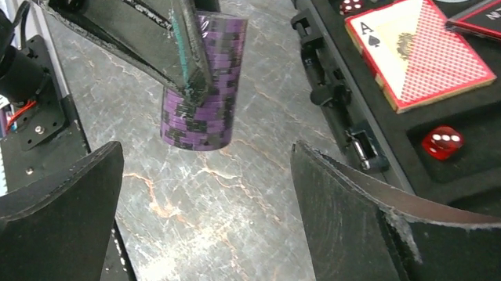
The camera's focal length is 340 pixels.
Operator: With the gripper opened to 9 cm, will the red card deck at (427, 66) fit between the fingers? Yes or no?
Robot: Yes.
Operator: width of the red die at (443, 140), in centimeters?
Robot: Around 2.2 cm across.
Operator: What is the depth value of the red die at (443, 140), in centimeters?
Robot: I'd estimate 22.8 cm.
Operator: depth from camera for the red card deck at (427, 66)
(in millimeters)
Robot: It's roughly 241 mm from the lens.
